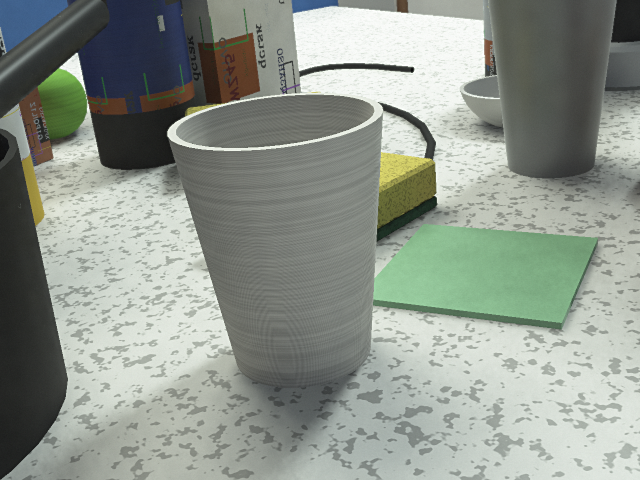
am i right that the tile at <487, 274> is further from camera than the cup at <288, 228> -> Yes
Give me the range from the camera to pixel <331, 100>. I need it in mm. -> 325 mm
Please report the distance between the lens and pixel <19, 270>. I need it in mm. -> 281 mm
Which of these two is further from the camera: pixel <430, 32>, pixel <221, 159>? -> Pixel <430, 32>
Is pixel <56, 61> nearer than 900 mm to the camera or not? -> Yes
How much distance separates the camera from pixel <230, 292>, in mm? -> 299 mm
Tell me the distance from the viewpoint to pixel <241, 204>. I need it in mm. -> 275 mm
